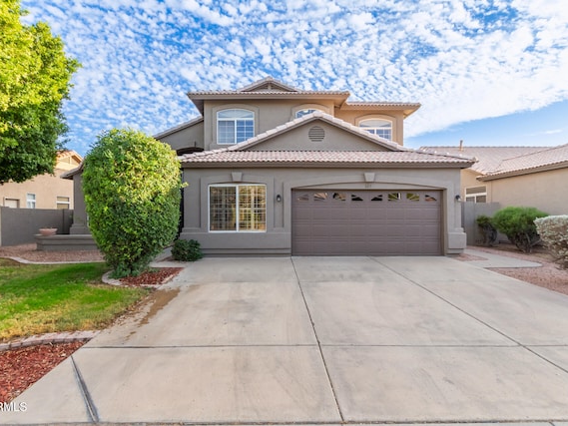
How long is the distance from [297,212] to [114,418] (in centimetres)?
888

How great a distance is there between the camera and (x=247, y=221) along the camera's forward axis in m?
10.8

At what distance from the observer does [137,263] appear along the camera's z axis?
7.51m

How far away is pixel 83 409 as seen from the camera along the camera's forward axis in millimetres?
2772

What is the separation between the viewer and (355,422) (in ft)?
8.84

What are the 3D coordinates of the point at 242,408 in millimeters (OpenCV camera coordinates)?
(-421, 1941, 2825)

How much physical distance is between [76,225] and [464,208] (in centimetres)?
1999

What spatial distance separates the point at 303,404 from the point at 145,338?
262 centimetres

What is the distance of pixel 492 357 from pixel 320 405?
2.55m

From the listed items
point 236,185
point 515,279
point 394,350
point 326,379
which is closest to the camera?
point 326,379

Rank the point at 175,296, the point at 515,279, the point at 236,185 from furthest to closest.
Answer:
the point at 236,185, the point at 515,279, the point at 175,296

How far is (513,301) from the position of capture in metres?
6.05

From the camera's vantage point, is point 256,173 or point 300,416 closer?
point 300,416

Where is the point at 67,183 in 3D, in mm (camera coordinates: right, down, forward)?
(-17245, -2395, 22172)

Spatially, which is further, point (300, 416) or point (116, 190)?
point (116, 190)

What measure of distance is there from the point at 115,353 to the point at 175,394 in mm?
1336

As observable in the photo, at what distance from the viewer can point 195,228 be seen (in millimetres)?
10619

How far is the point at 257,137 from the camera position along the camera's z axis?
12349 millimetres

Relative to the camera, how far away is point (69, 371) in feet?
11.0

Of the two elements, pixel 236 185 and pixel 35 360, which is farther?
pixel 236 185

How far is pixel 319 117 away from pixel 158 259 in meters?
8.74

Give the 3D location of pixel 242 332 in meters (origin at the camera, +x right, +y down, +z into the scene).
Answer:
(-0.66, 1.87, 4.44)

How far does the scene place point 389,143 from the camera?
12451 mm
